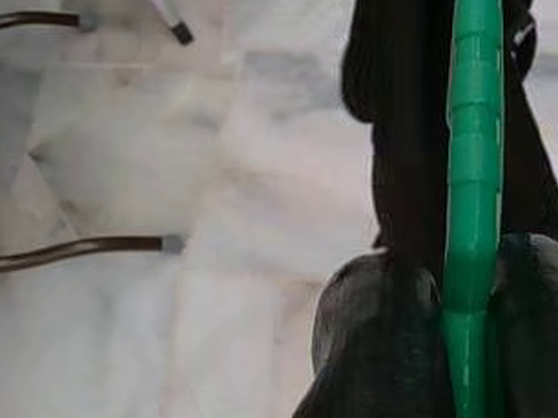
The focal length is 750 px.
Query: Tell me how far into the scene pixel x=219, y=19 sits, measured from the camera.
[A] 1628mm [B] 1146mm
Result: B
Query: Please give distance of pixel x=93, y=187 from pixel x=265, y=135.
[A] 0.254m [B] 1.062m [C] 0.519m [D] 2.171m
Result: A
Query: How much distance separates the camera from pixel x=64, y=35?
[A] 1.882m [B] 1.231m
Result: B
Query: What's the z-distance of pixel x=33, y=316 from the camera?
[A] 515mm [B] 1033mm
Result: B
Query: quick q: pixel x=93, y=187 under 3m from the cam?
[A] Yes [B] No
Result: A
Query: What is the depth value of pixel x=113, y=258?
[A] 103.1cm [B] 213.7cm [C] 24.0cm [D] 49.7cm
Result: A
